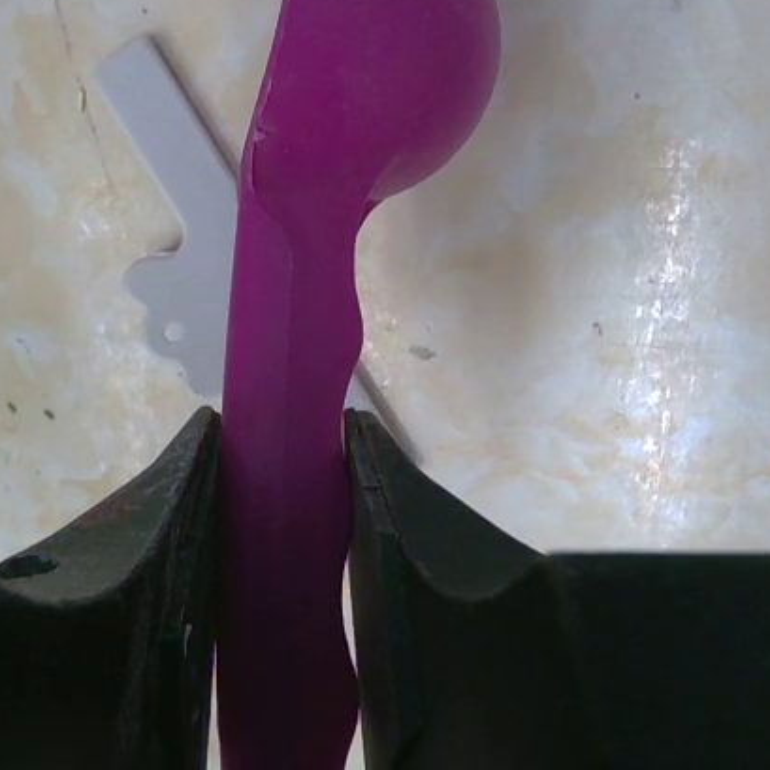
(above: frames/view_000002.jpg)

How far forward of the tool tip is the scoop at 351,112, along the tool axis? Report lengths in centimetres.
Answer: 4 cm
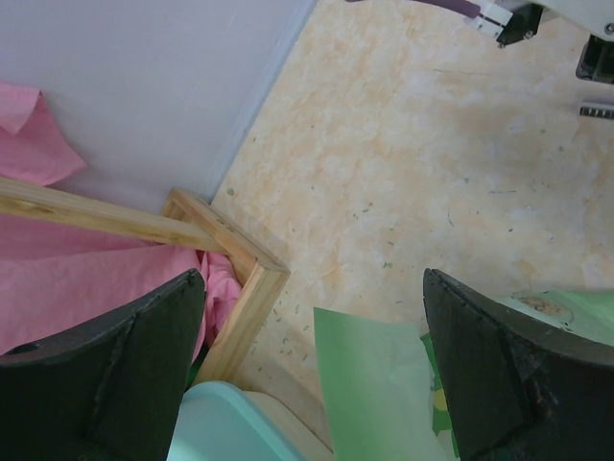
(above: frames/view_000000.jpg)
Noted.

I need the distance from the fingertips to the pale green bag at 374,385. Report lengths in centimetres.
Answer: 12 cm
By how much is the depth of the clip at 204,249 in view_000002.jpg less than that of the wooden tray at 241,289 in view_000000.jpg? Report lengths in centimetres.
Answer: 29 cm
